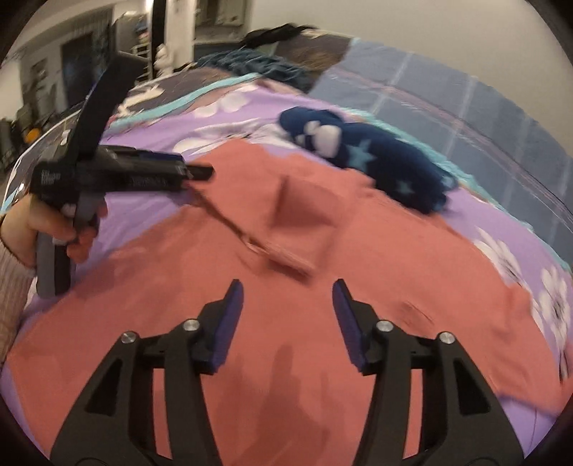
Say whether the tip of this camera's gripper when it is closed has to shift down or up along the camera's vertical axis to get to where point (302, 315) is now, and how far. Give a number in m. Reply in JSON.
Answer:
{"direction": "down", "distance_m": 0.033}

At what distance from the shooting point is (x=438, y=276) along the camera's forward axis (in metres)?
0.193

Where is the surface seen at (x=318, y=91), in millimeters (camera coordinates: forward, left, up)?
(755, -130, 545)

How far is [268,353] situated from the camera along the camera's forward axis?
0.138 m

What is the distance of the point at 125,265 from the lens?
0.543ft

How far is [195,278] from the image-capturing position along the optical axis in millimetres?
171

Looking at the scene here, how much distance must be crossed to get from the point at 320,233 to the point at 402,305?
10.9cm

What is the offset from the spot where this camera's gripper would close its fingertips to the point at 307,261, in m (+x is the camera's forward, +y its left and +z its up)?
(0.069, -0.018, 0.006)

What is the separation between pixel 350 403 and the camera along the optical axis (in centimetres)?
11.3

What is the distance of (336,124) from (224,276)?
33.5 cm

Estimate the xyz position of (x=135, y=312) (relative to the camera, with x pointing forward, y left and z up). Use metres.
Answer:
(0.140, 0.124, -0.070)

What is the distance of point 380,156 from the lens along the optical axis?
301mm

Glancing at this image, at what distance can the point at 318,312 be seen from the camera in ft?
0.547

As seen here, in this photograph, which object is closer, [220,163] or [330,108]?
[220,163]

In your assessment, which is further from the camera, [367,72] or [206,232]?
[367,72]

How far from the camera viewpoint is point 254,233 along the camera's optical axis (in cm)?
21.4

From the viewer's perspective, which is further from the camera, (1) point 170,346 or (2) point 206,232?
(2) point 206,232

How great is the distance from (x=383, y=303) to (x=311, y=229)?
10.1cm

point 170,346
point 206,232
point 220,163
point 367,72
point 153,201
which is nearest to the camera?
point 170,346

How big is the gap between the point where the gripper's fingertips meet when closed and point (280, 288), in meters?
0.051

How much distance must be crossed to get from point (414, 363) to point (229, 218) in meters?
0.202

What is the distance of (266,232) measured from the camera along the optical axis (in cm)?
21.7

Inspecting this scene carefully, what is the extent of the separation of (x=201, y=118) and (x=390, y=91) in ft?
2.324

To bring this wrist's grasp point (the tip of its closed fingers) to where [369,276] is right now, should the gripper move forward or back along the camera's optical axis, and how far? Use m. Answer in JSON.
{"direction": "forward", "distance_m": 0.066}

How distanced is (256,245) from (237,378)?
0.120 metres

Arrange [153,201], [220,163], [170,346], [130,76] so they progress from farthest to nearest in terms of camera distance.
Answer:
[220,163], [153,201], [130,76], [170,346]

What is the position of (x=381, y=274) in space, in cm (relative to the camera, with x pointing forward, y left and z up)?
(19.6, -9.3, -4.5)
